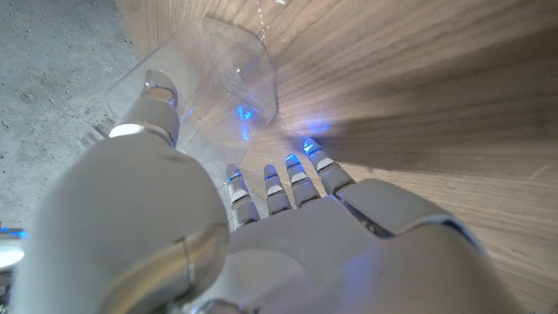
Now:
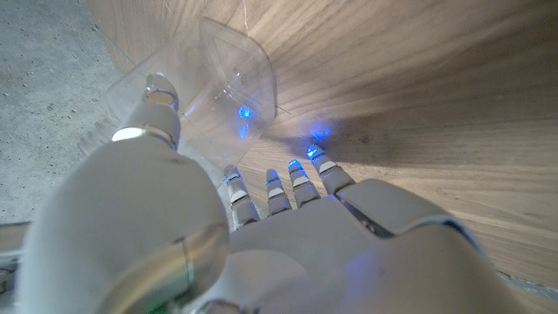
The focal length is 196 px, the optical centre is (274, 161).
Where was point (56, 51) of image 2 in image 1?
[93, 61]
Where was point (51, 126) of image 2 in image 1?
[88, 128]
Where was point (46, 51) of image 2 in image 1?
[85, 62]
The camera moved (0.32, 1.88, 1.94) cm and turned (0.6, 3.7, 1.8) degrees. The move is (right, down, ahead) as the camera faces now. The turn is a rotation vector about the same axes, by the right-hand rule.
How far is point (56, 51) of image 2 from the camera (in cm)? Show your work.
In image 1: (93, 61)
Lens distortion: small, but non-square pixels can throw off triangulation
Estimated depth ≈ 47.4 cm
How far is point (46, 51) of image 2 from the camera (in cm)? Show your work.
In image 1: (85, 62)
Lens distortion: small, but non-square pixels can throw off triangulation
Estimated depth ≈ 46.5 cm
